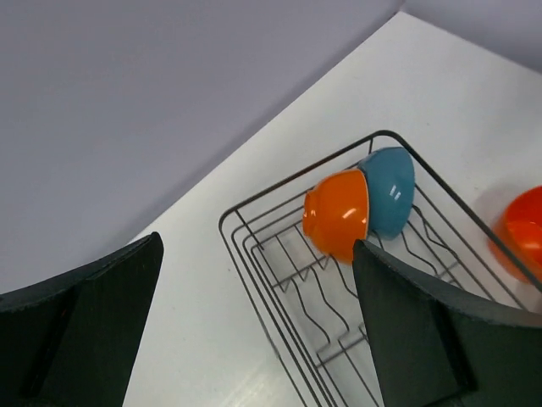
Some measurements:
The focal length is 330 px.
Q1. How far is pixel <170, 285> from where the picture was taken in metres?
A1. Depth: 0.473m.

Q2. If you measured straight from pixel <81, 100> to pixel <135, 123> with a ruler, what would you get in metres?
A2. approx 0.073m

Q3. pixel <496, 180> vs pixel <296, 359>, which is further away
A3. Looks like pixel <496, 180>.

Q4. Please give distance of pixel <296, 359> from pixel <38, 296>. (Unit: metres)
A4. ~0.382m

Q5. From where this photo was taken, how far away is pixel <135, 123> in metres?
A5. I'd say 0.394m.

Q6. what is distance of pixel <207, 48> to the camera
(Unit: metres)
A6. Looks like 0.399m.

